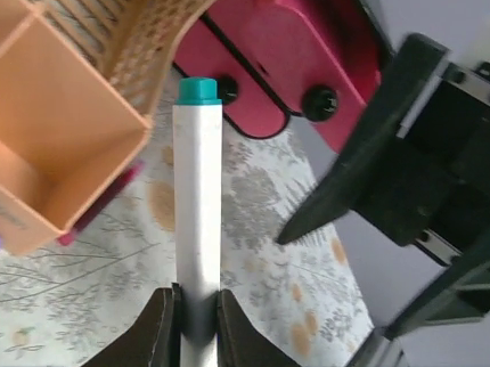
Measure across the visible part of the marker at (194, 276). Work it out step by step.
Physical size ≈ 1.2 cm
Edge pixels: (177, 276), (220, 276)
Size in pixels = 220 - 177 = 43 px
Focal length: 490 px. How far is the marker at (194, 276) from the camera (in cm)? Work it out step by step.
Distance from the camera = focal length * physical size / size in pixels = 490 * 1.2 / 43 = 13.7 cm
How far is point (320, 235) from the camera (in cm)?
66.9
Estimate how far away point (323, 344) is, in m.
0.565
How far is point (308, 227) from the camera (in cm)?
24.9
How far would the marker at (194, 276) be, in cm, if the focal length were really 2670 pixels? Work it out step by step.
Distance from the camera = focal length * physical size / size in pixels = 2670 * 1.2 / 43 = 74.5 cm
